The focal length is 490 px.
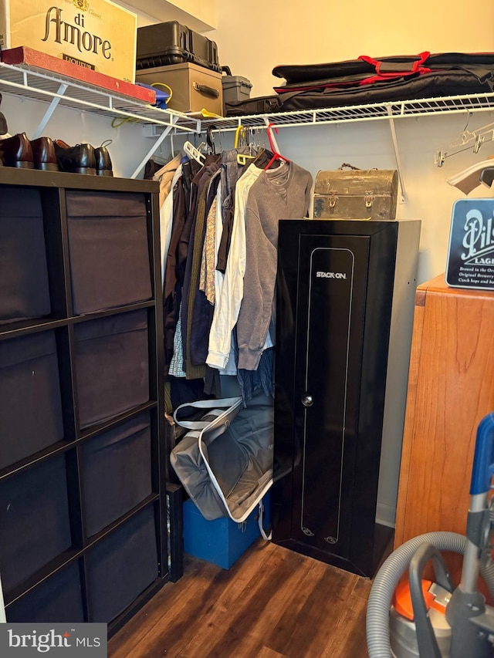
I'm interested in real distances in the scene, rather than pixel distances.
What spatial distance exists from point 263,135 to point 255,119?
225 mm

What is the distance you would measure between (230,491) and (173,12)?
2.10 meters

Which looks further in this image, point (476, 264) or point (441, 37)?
point (441, 37)

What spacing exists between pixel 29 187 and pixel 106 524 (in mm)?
1048

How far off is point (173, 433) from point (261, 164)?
1.15 m

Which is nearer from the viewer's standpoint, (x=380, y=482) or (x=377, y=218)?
(x=377, y=218)

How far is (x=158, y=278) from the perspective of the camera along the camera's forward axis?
1687 mm

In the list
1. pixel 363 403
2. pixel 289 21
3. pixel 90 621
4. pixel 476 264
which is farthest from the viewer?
pixel 289 21

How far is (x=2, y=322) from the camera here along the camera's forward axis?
4.05 feet

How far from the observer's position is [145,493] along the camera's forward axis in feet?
5.74

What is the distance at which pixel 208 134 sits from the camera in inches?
85.1

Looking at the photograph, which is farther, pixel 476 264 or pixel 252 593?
pixel 252 593

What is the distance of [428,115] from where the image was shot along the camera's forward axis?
190 cm

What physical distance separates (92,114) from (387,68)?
1.15 m

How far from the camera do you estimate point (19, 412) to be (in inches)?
50.3

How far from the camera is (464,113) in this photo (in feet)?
6.13

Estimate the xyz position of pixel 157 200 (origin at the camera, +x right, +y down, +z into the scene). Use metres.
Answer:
(-0.30, -0.43, 1.64)

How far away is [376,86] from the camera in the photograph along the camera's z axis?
178cm

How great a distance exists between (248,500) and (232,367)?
54 cm

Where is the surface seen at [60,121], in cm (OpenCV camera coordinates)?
(-70, -79, 186)

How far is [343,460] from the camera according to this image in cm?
191

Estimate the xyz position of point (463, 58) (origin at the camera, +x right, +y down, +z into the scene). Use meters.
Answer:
(0.73, -0.91, 1.65)

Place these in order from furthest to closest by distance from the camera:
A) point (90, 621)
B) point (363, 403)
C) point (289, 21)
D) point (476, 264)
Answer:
1. point (289, 21)
2. point (363, 403)
3. point (90, 621)
4. point (476, 264)
